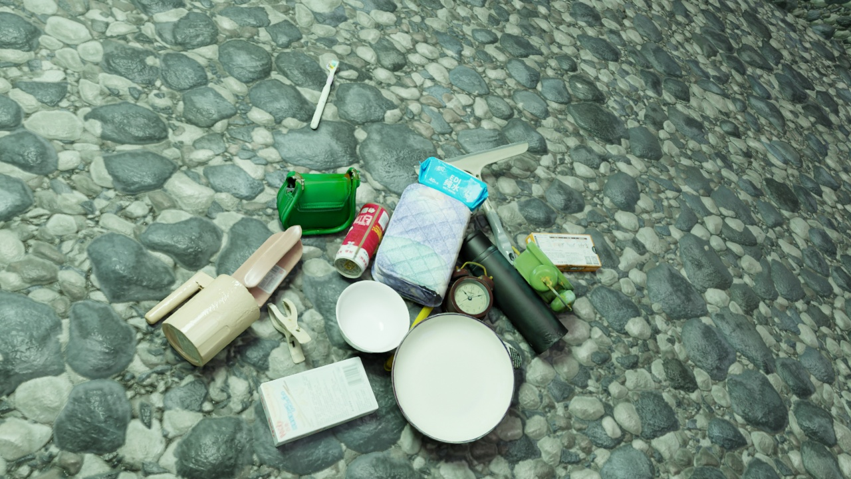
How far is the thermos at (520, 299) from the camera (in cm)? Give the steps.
Edge pixels: (465, 236), (555, 343)
Actual size parallel to the image plane ≈ 25.2 cm
Size in pixels = sqrt((555 - 465)^2 + (343 - 236)^2) = 140 px
Focal length ≈ 610 px
Distance from the camera = focal length * actual size / size in pixels = 610 * 25.2 / 140 = 109.8 cm
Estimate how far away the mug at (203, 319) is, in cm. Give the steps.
Edge pixels: (170, 345), (242, 283)
Actual size parallel to the image plane ≈ 13.2 cm
Size in pixels = sqrt((242 - 170)^2 + (345 - 283)^2) = 95 px
Distance from the camera = focal length * actual size / size in pixels = 610 * 13.2 / 95 = 84.8 cm
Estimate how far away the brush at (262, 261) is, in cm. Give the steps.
Edge pixels: (243, 286), (301, 228)
Actual size parallel to the image plane ≈ 12.4 cm
Size in pixels = sqrt((301 - 243)^2 + (286 - 228)^2) = 82 px
Distance from the camera = focal length * actual size / size in pixels = 610 * 12.4 / 82 = 92.2 cm
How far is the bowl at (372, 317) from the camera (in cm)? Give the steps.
Edge pixels: (335, 315), (409, 316)
Actual size parallel to the image plane ≈ 11.6 cm
Size in pixels = sqrt((409 - 335)^2 + (316 - 315)^2) = 74 px
Distance from the camera = focal length * actual size / size in pixels = 610 * 11.6 / 74 = 95.6 cm
